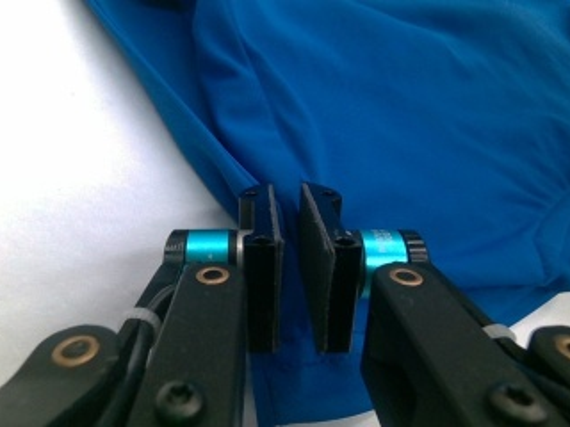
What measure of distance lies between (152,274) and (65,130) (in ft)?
0.164

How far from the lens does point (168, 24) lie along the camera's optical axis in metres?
0.122

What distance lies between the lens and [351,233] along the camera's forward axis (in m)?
0.087

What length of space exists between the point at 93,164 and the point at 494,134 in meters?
0.186

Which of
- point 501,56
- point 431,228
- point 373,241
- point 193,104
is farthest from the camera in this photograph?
point 501,56

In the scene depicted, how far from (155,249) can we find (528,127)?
20.4cm

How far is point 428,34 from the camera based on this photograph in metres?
0.203

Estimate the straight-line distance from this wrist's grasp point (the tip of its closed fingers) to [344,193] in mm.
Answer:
32

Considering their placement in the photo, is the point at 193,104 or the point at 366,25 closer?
the point at 193,104

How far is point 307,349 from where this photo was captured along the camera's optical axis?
10.0 cm

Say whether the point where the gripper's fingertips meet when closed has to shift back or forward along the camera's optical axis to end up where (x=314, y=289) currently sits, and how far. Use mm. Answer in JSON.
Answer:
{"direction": "back", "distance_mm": 22}

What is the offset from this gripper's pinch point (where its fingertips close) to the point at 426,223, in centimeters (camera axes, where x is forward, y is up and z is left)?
(3.7, 0.3, -5.2)

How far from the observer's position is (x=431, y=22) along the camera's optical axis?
21.2 cm

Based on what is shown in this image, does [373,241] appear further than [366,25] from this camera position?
No

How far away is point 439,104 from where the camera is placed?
0.633ft

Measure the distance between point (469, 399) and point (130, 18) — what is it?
130 millimetres

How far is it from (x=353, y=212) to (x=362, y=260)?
5.1 centimetres

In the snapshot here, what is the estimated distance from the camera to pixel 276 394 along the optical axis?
3.81 inches

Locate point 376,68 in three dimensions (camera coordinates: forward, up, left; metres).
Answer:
(0.179, 0.066, -0.041)

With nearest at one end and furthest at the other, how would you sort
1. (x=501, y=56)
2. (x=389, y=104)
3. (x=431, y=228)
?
(x=431, y=228)
(x=389, y=104)
(x=501, y=56)

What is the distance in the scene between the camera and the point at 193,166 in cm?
10.1

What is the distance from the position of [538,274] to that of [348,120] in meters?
0.102

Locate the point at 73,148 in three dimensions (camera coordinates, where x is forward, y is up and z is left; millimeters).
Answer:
(103, 18, 59)

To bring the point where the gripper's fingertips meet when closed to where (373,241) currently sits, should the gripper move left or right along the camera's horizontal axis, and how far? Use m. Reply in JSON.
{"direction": "right", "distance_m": 0.018}

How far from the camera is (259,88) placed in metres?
0.127

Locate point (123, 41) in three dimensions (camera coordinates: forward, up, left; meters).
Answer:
(0.113, 0.052, 0.049)

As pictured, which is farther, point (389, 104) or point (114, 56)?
point (389, 104)
